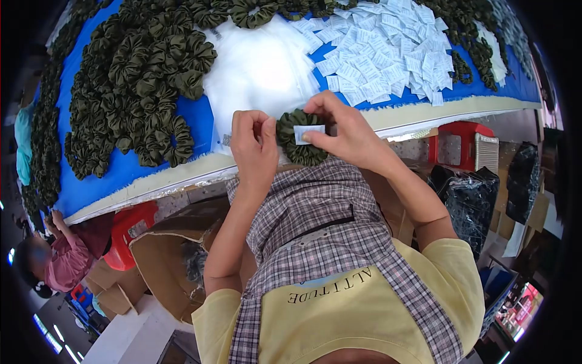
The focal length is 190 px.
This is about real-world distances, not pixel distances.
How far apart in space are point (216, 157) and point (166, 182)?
0.422ft

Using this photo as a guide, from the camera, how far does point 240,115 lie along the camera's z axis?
25.6 centimetres

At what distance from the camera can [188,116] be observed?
1.071ft

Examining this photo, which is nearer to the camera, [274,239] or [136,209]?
[274,239]

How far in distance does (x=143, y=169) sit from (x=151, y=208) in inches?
35.19

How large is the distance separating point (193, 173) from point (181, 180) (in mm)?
31

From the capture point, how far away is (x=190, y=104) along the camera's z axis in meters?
0.321

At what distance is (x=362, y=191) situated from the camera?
0.460 meters

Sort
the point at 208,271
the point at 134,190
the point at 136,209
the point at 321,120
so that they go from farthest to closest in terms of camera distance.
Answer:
the point at 136,209 > the point at 134,190 > the point at 208,271 > the point at 321,120

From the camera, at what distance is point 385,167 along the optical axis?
0.235 metres

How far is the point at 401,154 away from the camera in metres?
1.033

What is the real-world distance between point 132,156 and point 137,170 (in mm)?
34

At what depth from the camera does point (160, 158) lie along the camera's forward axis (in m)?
0.341

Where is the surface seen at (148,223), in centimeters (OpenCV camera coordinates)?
(-93.9, 31.4, 99.9)

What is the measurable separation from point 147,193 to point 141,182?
0.107 ft

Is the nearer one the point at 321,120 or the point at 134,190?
the point at 321,120

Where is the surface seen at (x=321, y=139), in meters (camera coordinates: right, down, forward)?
(0.053, -0.055, 0.261)

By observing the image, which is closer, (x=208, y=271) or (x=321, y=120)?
(x=321, y=120)

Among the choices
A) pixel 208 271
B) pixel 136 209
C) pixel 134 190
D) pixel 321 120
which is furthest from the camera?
pixel 136 209

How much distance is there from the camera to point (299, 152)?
12.20 inches

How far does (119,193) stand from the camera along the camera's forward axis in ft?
1.197

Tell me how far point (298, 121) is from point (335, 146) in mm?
70

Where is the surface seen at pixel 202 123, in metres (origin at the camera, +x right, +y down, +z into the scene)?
(-0.161, -0.108, 0.331)
